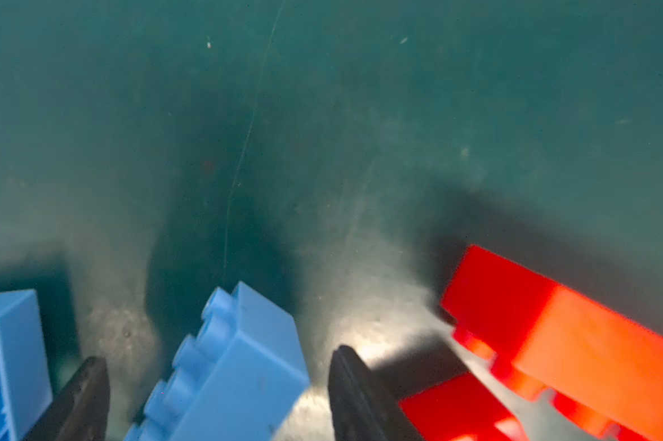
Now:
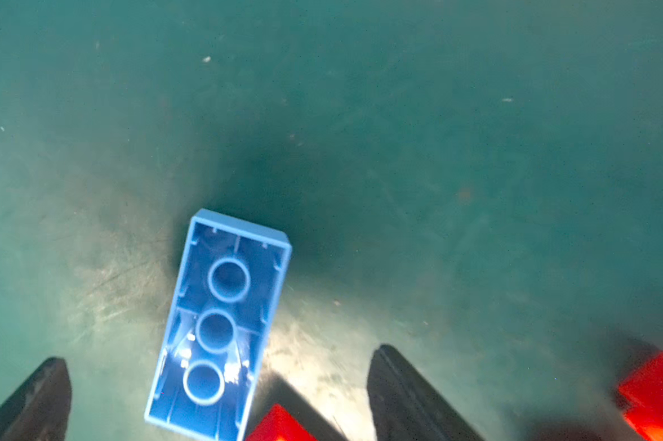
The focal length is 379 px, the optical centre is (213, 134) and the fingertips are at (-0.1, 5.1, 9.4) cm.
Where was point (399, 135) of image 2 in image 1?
[119, 128]
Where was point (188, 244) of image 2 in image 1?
out of view
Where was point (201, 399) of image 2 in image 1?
out of view
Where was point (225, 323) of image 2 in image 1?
out of view
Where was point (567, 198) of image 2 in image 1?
[310, 122]
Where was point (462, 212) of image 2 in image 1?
[213, 184]
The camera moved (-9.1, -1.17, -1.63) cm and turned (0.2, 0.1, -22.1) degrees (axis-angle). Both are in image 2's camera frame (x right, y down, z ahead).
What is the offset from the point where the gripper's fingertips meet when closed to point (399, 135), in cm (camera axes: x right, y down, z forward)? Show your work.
In image 1: (119, 128)
Lens distortion: small
With the camera's turn undone = (119, 128) rotated by (-0.2, -0.1, 22.1) degrees = (127, 94)
Parallax in x = 127 - 399 = -272 px
Pixels from centre = 127 - 213 = -86 px
Depth = (focal length * move right - pixels from centre * move ahead) / parallax = (379 * (-9.1) - (-86) * (-1.63)) / (-272) = (-3448.9 - 140.18) / (-272) = -3589.08 / (-272) = 13.2 cm
Right of the camera = (x - centre x) * depth / focal length = (399 - 213) * 13.2 / 379 = 6.5 cm
Down from the camera = (y - centre y) * depth / focal length = (135 - 134) * 13.2 / 379 = 0.0 cm
Offset = (right, down, depth) - fingertips = (6.5, 0.0, 13.2) - (-0.1, 5.1, 9.4) = (6.6, -5.1, 3.8) cm
Would closing now pinch that exact spot? no
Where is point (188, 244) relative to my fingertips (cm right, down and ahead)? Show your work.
In image 1: out of view, so can't triangulate
Depth: about 11.9 cm
Right of the camera: about -0.8 cm
Down from the camera: about 3.2 cm
Offset = (right, down, depth) - fingertips = (-0.8, 3.2, 11.9) - (-0.1, 5.1, 9.4) = (-0.7, -1.9, 2.5) cm
Would closing now pinch that exact spot? no
